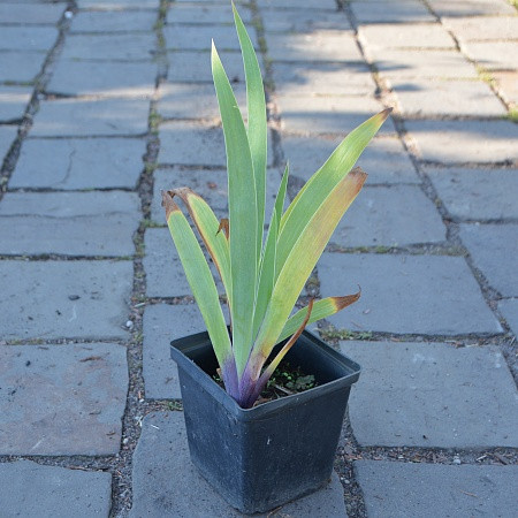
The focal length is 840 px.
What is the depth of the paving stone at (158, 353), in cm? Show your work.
Edge pixels: (173, 304), (173, 399)
Real size ≈ 27.1 cm
Apparent size = 399 − 304 = 95 px
Depth = focal length × real size / apparent size = 840 × 27.1 / 95 = 239.6 cm
